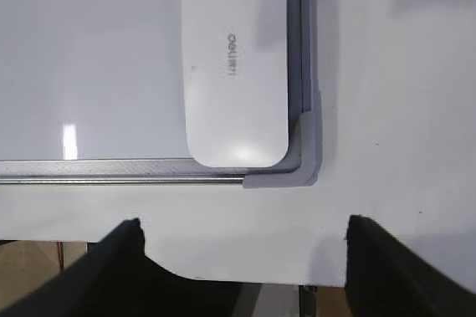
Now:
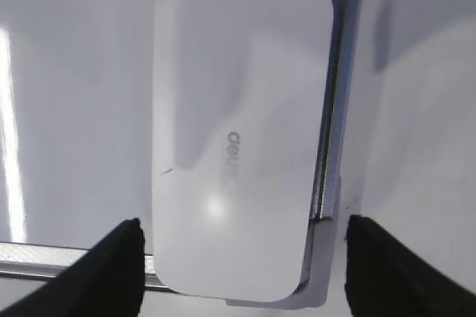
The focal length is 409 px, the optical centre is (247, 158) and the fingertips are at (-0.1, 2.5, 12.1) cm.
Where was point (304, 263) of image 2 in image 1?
[294, 145]
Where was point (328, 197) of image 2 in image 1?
[308, 94]
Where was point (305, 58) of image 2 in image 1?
out of view
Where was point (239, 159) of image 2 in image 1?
[236, 52]
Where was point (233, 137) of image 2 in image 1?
[231, 37]
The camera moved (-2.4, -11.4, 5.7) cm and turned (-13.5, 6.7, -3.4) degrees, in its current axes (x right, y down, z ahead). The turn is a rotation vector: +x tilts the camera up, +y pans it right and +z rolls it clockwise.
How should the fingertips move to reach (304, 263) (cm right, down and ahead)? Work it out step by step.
Same point in image 1: (294, 145)
Lens distortion: small
Without the rotation = (294, 145) rotated by (13.5, -6.7, 3.4) degrees = (250, 48)
Disparity in y = 48 - 263 = -215 px
Pixels from centre = 48 - 158 = -110 px
Depth = (focal length * move down - pixels from centre * move ahead) / disparity = (409 * (-11.4) - (-110) * 5.7) / (-215) = (-4662.6 - (-627)) / (-215) = -4035.6 / (-215) = 18.8 cm
Right of the camera = (x - centre x) * depth / focal length = (304 - 247) * 18.8 / 409 = 2.6 cm
Down from the camera = (y - centre y) * depth / focal length = (263 - 158) * 18.8 / 409 = 4.8 cm
From the fingertips = (right, down, depth) - fingertips = (2.6, 4.8, 18.8) - (-0.1, 2.5, 12.1) = (2.7, 2.3, 6.7) cm
Between the fingers? no
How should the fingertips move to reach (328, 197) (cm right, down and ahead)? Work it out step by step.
Same point in image 1: (308, 94)
Lens distortion: small
Without the rotation = (308, 94) rotated by (13.5, -6.7, 3.4) degrees = (269, -7)
Disparity in y = -7 - 197 = -204 px
Pixels from centre = -7 - 158 = -165 px
Depth = (focal length * move down - pixels from centre * move ahead) / disparity = (409 * (-11.4) - (-165) * 5.7) / (-204) = (-4662.6 - (-940.5)) / (-204) = -3722.1 / (-204) = 18.2 cm
Right of the camera = (x - centre x) * depth / focal length = (328 - 247) * 18.2 / 409 = 3.6 cm
Down from the camera = (y - centre y) * depth / focal length = (197 - 158) * 18.2 / 409 = 1.7 cm
From the fingertips = (right, down, depth) - fingertips = (3.6, 1.7, 18.2) - (-0.1, 2.5, 12.1) = (3.7, -0.8, 6.1) cm
Between the fingers? no
